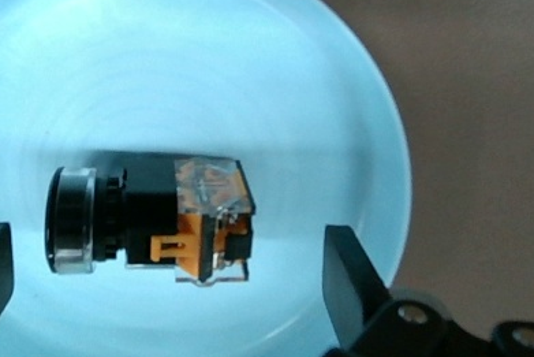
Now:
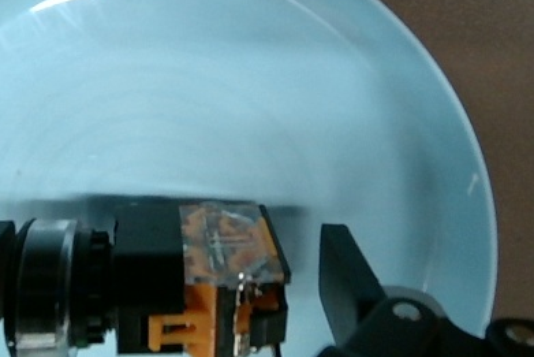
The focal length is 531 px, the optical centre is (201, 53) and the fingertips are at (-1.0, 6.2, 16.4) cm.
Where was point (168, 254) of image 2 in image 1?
[166, 193]
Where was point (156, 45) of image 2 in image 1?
[157, 35]
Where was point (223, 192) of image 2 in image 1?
[207, 148]
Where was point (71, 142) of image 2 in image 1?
[90, 109]
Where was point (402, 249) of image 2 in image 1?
[344, 196]
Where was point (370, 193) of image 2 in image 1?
[321, 153]
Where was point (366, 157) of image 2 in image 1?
[318, 126]
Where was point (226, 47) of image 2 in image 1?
[212, 38]
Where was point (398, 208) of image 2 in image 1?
[341, 165]
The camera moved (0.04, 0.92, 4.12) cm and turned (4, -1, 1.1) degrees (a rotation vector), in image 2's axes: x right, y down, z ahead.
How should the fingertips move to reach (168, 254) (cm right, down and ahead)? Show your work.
In image 1: (166, 193)
Lens distortion: small
Without the rotation = (166, 193) rotated by (-4, 1, -1.1) degrees = (178, 234)
Shift in y = 234 - 254 = -20 px
Pixels from centre = 234 - 53 = 181 px
Depth = (focal length × move down - pixels from centre × move ahead) / shift = (531 × 0.92 - 181 × 4.12) / (-20) = (488.52 - 745.72) / (-20) = -257.2 / (-20) = 12.9 cm
Right of the camera = (x - centre x) × depth / focal length = (168 - 201) × 12.9 / 531 = -0.8 cm
Down from the camera = (y - centre y) × depth / focal length = (254 - 53) × 12.9 / 531 = 4.9 cm
From the fingertips = (right, down, depth) - fingertips = (-0.8, 4.9, 12.9) - (-1.0, 6.2, 16.4) = (0.2, -1.3, -3.5) cm
Is that point where the fingertips would close? maybe
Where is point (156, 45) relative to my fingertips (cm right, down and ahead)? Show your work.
In image 1: (157, 35)
Lens distortion: small
Without the rotation = (157, 35) rotated by (-4, 1, -1.1) degrees = (166, 73)
Shift in y = 73 - 45 = 28 px
Pixels from centre = 73 - 53 = 20 px
Depth = (focal length × move down - pixels from centre × move ahead) / shift = (531 × 0.92 - 20 × 4.12) / 28 = (488.52 - 82.4) / 28 = 406.12 / 28 = 14.5 cm
Right of the camera = (x - centre x) × depth / focal length = (156 - 201) × 14.5 / 531 = -1.2 cm
Down from the camera = (y - centre y) × depth / focal length = (45 - 53) × 14.5 / 531 = -0.2 cm
From the fingertips = (right, down, depth) - fingertips = (-1.2, -0.2, 14.5) - (-1.0, 6.2, 16.4) = (-0.2, -6.4, -1.9) cm
Is that point where the fingertips would close? no
